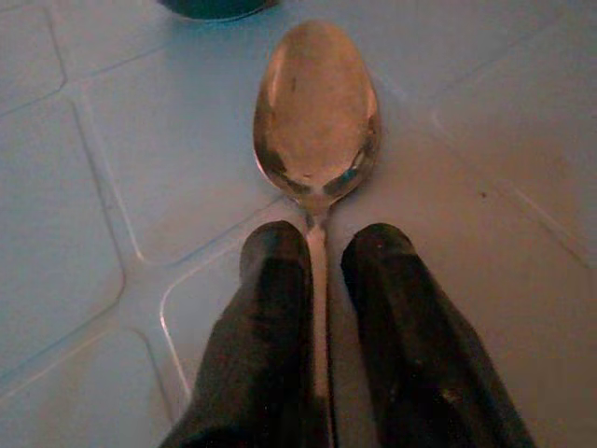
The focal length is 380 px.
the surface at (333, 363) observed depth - 0.089 m
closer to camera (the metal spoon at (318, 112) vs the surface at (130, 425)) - the surface at (130, 425)
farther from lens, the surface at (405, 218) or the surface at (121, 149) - the surface at (121, 149)
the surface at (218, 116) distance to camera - 0.128 m
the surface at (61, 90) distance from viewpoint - 0.146 m
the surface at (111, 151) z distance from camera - 0.128 m
